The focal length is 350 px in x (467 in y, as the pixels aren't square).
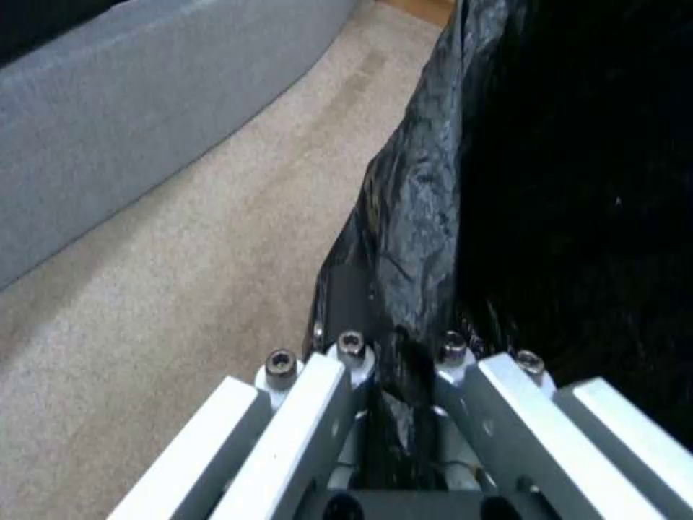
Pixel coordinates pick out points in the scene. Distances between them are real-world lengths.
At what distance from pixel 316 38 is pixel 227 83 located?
0.242 m

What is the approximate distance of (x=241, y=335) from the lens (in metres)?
0.433

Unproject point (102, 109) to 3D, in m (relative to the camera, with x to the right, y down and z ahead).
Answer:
(-0.287, -0.133, 0.411)

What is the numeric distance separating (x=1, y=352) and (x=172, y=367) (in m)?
0.183

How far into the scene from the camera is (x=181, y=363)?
405 millimetres

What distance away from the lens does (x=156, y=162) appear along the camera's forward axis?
1.646 ft

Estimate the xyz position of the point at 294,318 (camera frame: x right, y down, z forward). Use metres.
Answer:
(-0.066, 0.057, 0.455)

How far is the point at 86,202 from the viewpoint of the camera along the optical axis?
0.445 metres

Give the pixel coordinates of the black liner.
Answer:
(403,238)

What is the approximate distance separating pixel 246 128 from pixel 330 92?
0.189 metres

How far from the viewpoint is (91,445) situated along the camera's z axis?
0.352 m

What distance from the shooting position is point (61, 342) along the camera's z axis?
15.65 inches

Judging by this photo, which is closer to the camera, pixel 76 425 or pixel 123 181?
pixel 76 425

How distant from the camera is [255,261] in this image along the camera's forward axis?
488 millimetres

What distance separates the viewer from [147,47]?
0.425m

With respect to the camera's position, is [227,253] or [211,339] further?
[227,253]

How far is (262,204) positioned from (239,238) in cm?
6.1

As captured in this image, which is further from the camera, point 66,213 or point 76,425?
point 66,213
